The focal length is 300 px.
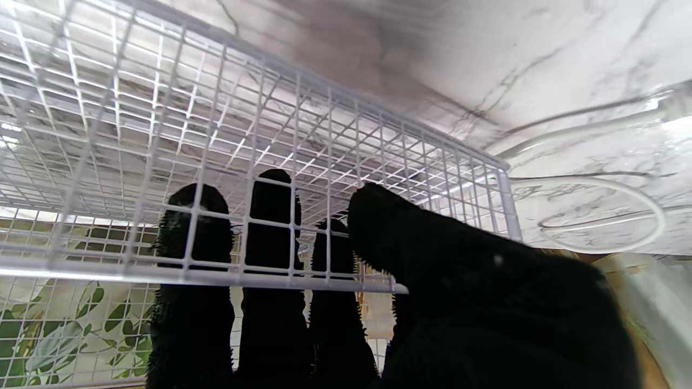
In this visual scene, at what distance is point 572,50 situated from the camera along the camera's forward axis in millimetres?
134

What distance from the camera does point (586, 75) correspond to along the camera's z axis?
0.15 m

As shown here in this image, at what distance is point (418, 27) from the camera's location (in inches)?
4.84

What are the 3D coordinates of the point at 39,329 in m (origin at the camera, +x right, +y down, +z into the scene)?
(-0.515, 0.227, 0.497)

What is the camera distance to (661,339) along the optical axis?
884mm

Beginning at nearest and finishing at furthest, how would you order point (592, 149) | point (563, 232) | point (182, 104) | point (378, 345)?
point (182, 104)
point (592, 149)
point (563, 232)
point (378, 345)

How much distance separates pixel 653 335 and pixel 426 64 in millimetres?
1291

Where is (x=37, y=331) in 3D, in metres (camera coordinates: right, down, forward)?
(-0.516, 0.229, 0.494)

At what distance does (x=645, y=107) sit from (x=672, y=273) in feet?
4.21

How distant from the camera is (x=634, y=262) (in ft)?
3.31

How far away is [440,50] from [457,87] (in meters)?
0.03

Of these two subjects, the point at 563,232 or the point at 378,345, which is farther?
the point at 378,345

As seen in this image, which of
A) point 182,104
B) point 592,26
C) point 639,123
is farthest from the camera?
point 639,123

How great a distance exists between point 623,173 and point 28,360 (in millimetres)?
841

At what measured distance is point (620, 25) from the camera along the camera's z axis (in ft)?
0.40

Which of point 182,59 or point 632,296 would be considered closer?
point 182,59

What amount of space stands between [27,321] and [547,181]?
0.80 metres

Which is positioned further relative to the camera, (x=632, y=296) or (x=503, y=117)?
(x=632, y=296)

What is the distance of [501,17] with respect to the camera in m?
0.12

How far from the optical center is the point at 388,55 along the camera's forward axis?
0.14 metres

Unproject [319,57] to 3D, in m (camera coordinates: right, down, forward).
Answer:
(-0.009, -0.065, 0.136)

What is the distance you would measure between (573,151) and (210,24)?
0.25m

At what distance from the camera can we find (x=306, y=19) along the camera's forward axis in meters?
0.12
